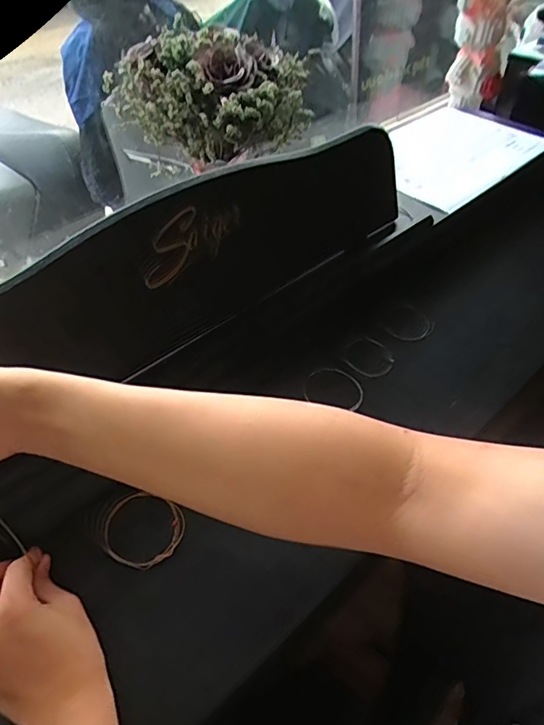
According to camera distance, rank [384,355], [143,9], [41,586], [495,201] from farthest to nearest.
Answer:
1. [143,9]
2. [495,201]
3. [384,355]
4. [41,586]

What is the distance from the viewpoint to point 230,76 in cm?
61.1

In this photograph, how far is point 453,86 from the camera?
3.359 feet

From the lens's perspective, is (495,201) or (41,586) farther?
(495,201)

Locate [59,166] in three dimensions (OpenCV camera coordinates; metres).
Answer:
(-0.685, -0.631, 1.614)

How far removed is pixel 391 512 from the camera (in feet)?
0.95

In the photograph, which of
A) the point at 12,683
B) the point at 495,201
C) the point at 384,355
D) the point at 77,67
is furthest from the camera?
the point at 77,67

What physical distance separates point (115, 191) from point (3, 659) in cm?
129.6

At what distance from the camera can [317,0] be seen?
1.52 m

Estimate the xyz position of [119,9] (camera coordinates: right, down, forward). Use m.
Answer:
(-0.352, -0.816, 1.161)

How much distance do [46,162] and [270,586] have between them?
1.61 meters

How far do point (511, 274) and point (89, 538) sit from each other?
1043mm

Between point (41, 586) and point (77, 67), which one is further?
point (77, 67)

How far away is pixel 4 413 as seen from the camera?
0.31 meters

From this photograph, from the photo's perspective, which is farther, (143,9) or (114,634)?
(143,9)

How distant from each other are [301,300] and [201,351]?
16.9 centimetres

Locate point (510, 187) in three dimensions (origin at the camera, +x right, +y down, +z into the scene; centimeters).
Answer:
(42.4, -31.0, 89.2)

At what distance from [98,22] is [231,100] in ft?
2.93

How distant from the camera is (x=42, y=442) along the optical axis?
0.32m

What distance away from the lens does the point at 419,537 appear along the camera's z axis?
288mm

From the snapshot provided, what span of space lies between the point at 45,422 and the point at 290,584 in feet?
0.78

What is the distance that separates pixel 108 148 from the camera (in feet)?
4.35

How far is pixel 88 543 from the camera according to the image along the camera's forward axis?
0.43 m
